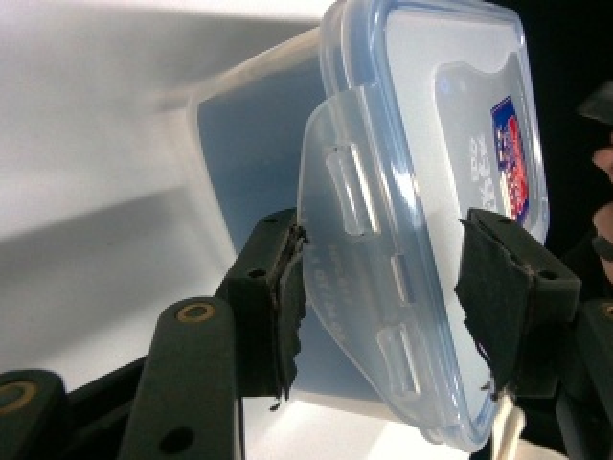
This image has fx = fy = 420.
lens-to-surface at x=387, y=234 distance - 9.5 centimetres
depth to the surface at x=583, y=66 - 48.1 centimetres
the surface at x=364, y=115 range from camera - 9.0 centimetres
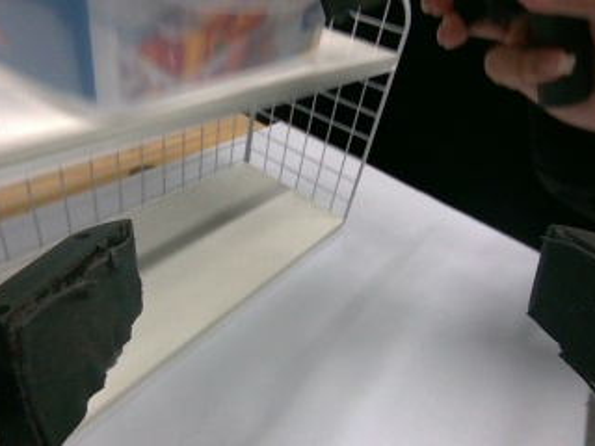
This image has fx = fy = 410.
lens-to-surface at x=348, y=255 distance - 43.6 centimetres
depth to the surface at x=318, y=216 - 45.8 centimetres
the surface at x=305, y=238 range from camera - 42.3 centimetres
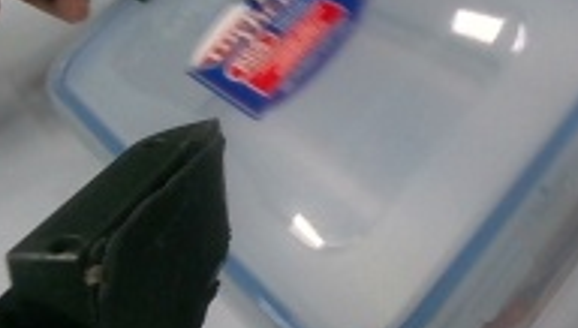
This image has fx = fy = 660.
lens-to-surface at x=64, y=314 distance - 6.9 centimetres
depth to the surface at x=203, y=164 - 8.8 centimetres
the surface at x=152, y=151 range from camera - 8.6 centimetres
